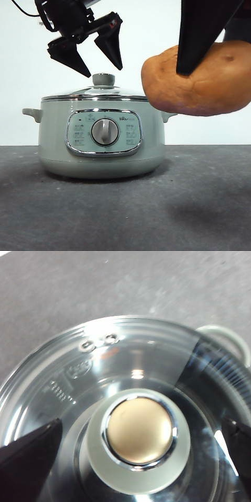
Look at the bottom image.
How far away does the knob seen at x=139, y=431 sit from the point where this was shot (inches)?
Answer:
5.4
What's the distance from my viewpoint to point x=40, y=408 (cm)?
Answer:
22.5
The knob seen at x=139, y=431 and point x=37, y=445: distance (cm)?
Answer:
5.6
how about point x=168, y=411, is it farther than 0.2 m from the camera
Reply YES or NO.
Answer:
NO
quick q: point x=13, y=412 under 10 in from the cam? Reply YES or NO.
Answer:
YES
